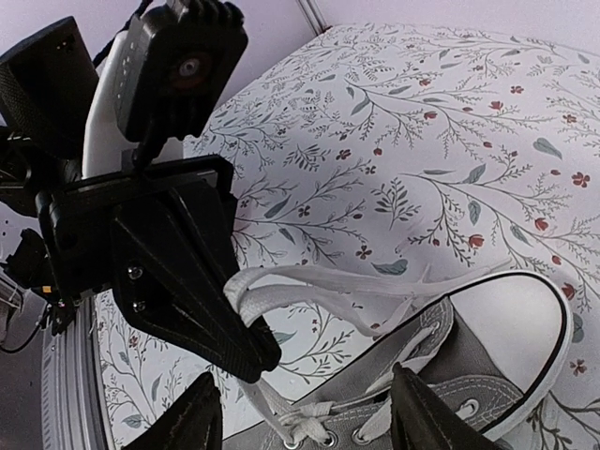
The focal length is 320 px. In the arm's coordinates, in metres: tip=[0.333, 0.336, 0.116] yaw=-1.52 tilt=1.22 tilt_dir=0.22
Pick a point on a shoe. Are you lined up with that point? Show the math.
Shoe: pixel (486, 339)
Where the gripper would land if it went straight down: (357, 408)
Error right in the picture: about 0.065 m
Error up in the picture: about 0.020 m
Picture right, in the arm's axes = (cos(yaw), sin(yaw)) = (cos(-1.52), sin(-1.52)) = (0.051, -0.999)
Picture up, in the arm's axes = (-sin(yaw), cos(yaw)) = (0.999, 0.051)
Move = error right * picture right + error up * picture up = 0.065 * (0.051, -0.999) + 0.020 * (0.999, 0.051) = (0.023, -0.064) m
Goal = tip + move = (0.333, 0.336) + (0.023, -0.064) = (0.356, 0.272) m
Distance to move = sqrt(0.023^2 + (-0.064)^2) = 0.068 m
Lined up (within 0.02 m)? 0.068 >= 0.02, so no
